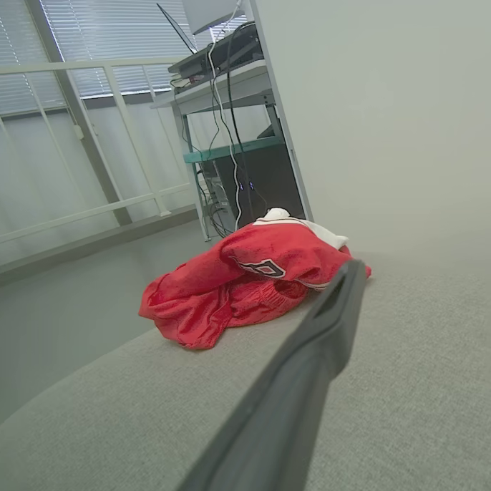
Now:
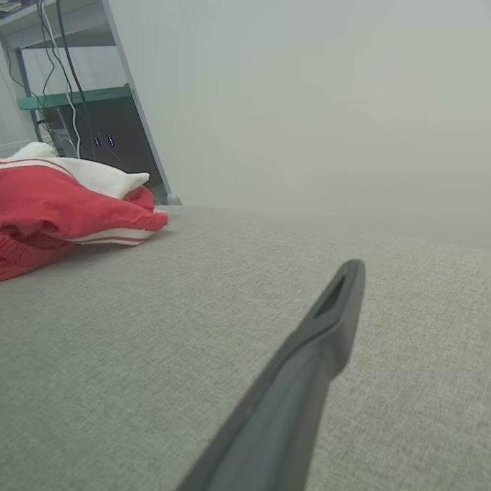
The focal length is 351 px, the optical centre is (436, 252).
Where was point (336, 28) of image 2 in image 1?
[478, 90]
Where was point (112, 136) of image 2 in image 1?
[255, 180]
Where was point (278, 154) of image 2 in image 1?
[415, 198]
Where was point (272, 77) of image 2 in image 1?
[415, 134]
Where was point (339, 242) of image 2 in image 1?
out of view
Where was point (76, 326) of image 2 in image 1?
[349, 361]
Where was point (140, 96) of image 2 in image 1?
[298, 152]
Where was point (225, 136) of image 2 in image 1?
[368, 184]
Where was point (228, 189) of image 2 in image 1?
[367, 228]
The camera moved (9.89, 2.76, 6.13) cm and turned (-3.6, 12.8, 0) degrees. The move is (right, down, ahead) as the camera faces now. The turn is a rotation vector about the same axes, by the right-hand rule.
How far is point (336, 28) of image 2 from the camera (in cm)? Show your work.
In image 1: (478, 90)
Lens distortion: small
Corrected for the turn = (478, 90) rotated by (3.6, -12.8, 0) degrees = (399, 63)
Shift in x = 399 - 336 = 63 px
Pixels from centre = 399 - 436 = -37 px
Depth = (focal length * move right - pixels from centre * move ahead) / shift = (351 * 9.89 - (-37) * 6.13) / 63 = (3471.39 - (-226.81)) / 63 = 3698.2 / 63 = 58.7 cm
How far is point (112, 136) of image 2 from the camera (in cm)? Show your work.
In image 1: (255, 180)
Lens distortion: too large to triangulate
Depth by eye: about 159.4 cm
